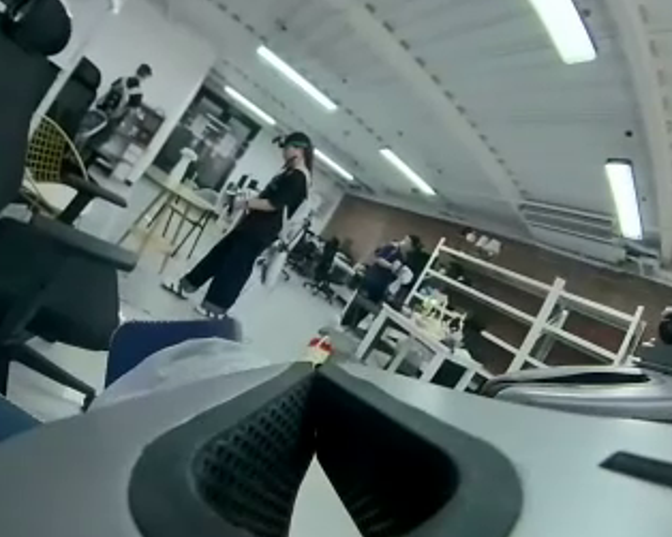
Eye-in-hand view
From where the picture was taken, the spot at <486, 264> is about 4.19 m away.
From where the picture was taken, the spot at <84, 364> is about 1.12 m away.
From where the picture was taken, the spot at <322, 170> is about 4.72 m away.
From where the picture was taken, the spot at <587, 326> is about 3.39 m away.
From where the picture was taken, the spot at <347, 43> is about 2.84 m away.
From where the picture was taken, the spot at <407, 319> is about 2.72 m away.
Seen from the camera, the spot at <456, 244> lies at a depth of 4.60 m.
